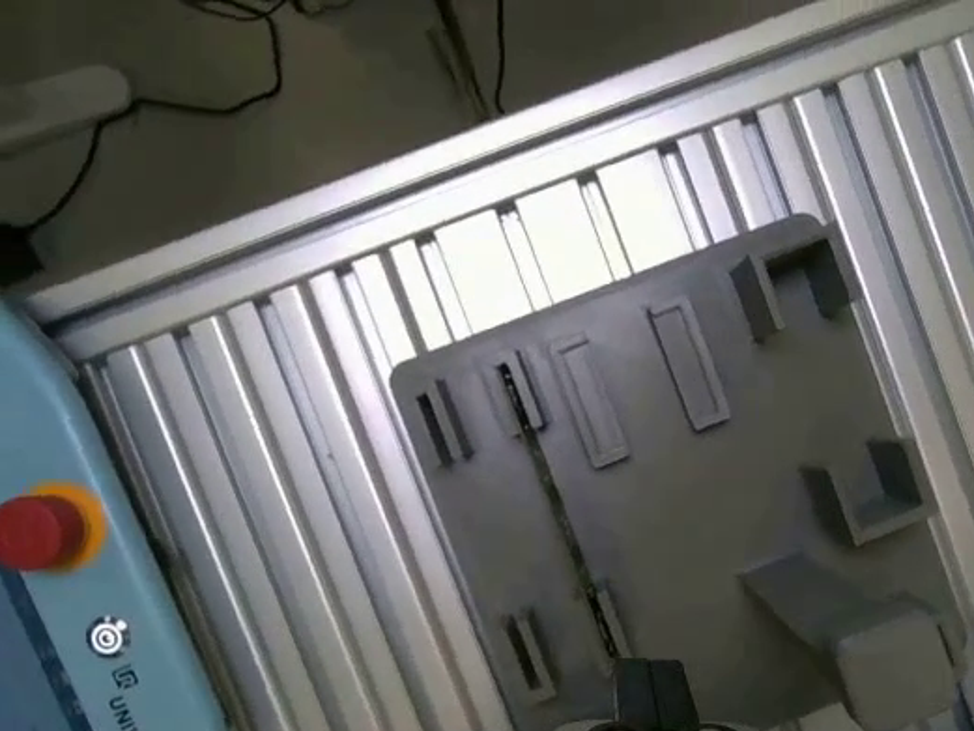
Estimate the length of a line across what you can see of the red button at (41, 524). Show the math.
Physical size ≈ 2.8 cm
Edges: (41, 496), (41, 569)
Apparent size = 569 − 496 = 73 px
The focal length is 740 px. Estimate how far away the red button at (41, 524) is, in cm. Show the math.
Distance = focal length × physical size / apparent size = 740 × 2.8 / 73 = 28.4 cm
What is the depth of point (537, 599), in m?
0.334
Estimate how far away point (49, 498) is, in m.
0.282
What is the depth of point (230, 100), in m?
1.168
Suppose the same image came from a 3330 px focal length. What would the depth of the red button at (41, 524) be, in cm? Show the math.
Distance = focal length × physical size / apparent size = 3330 × 2.8 / 73 = 127.7 cm
